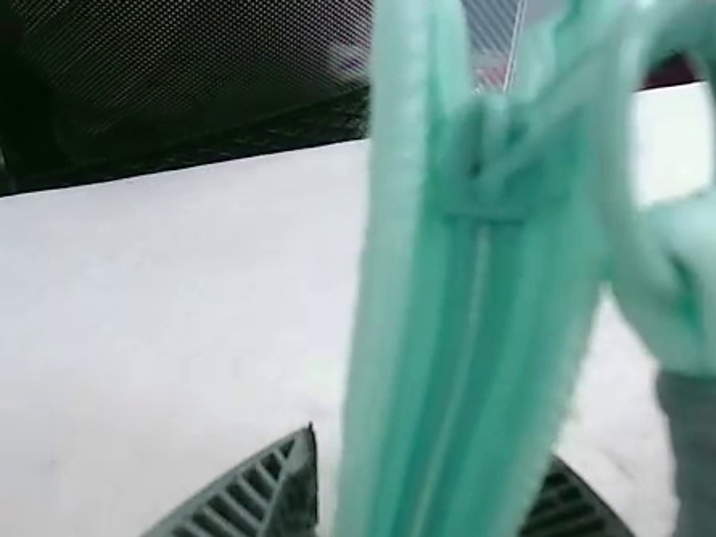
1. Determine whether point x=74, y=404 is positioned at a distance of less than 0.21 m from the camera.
no
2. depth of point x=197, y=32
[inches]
24 in
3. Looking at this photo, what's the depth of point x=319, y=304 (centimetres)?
34 cm
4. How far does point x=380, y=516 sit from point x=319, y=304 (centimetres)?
24 cm
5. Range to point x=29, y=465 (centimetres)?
28 cm
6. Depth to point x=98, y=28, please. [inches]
23 in
